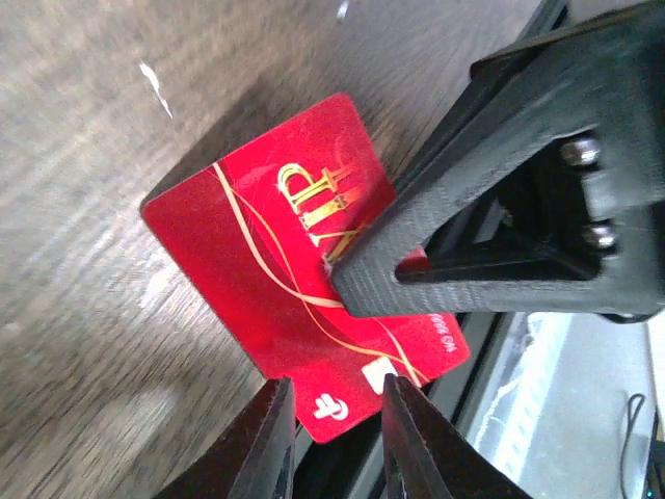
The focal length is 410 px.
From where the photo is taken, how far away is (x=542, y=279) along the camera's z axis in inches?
3.90

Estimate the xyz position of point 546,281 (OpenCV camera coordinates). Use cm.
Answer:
(5.1, 0.7, 9.8)

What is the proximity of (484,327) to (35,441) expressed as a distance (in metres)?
0.176

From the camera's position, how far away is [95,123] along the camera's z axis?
0.082 metres

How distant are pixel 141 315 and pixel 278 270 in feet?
0.107

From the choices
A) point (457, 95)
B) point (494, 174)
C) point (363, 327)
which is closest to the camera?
point (494, 174)

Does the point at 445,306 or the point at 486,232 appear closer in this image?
the point at 445,306

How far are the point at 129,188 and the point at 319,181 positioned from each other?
0.137 ft

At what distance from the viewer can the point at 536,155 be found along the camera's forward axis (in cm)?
10.2

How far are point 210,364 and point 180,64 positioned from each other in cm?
7.2

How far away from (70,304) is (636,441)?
57.3cm

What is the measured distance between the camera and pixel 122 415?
0.284 ft

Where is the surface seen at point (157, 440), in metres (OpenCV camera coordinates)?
(-0.041, 0.043, 0.092)

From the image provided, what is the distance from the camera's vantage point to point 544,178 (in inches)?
4.06

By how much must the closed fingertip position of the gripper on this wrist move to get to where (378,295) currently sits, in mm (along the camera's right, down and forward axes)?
(10, -24, 7)

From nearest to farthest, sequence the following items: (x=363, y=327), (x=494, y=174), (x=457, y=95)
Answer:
(x=494, y=174) < (x=363, y=327) < (x=457, y=95)

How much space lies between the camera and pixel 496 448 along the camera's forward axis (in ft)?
0.664

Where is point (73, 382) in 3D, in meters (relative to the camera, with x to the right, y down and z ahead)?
(-0.052, 0.026, 0.080)

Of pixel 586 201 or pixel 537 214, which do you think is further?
pixel 537 214

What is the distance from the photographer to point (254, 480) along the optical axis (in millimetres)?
61

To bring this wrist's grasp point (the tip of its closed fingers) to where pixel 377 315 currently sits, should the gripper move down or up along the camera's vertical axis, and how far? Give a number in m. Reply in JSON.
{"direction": "up", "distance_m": 0.019}

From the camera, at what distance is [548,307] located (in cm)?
10.0

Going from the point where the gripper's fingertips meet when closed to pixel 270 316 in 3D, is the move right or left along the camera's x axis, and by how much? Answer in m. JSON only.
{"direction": "left", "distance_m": 0.018}

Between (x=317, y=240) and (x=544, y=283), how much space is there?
5.6 cm

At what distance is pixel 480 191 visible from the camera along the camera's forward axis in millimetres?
89

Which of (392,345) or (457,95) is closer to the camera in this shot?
(392,345)

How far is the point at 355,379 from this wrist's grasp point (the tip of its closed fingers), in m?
0.021
